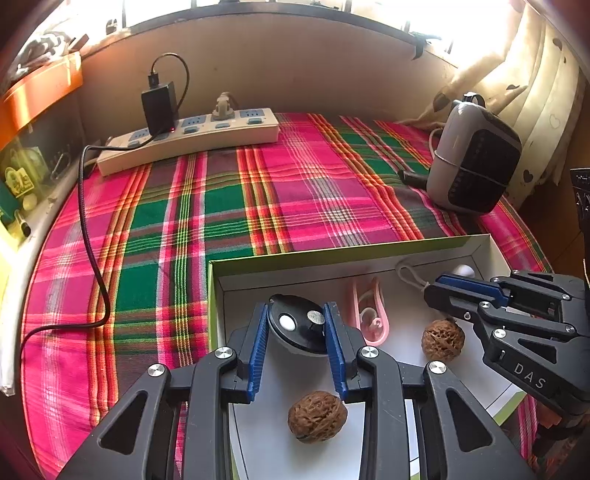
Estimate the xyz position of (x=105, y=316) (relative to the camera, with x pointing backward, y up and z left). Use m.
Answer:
(-0.104, -0.042, 0.123)

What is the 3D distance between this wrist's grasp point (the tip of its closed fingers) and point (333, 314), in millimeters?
31

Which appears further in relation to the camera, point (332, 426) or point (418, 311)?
point (418, 311)

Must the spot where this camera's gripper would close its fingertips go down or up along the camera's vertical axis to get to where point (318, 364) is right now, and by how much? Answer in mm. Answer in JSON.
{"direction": "down", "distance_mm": 32}

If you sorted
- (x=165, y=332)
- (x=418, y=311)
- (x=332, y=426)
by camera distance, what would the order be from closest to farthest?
(x=332, y=426) < (x=165, y=332) < (x=418, y=311)

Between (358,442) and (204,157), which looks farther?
(204,157)

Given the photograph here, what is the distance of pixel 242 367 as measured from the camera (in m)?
0.072

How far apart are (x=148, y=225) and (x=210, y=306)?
123mm

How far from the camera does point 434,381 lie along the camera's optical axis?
0.185 ft

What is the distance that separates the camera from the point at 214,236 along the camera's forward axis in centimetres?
17.1

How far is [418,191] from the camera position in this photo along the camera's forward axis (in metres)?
0.240

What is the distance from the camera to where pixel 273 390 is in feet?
0.362

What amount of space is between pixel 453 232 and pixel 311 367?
8.10 inches

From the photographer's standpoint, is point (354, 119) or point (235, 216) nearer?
point (235, 216)

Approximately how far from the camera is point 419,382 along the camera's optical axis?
0.204ft

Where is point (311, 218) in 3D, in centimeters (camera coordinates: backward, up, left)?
(-19.1, 2.7, -1.4)

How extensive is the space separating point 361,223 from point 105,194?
11.32 inches

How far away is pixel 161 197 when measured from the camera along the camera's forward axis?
0.640 feet

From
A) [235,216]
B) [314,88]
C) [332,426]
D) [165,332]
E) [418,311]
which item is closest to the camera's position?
[332,426]

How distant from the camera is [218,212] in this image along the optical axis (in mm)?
186

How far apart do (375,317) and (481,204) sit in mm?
216

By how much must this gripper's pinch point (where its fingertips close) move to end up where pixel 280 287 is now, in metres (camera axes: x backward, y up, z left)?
(-0.017, 0.011, 0.009)

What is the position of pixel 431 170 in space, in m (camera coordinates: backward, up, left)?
(-0.210, 0.090, -0.152)

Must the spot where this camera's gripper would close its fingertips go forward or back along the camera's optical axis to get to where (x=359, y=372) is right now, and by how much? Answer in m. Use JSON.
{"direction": "back", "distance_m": 0.058}

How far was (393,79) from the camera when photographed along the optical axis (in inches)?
13.41

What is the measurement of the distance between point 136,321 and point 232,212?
11.7 cm

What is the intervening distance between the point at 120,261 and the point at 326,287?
0.165 metres
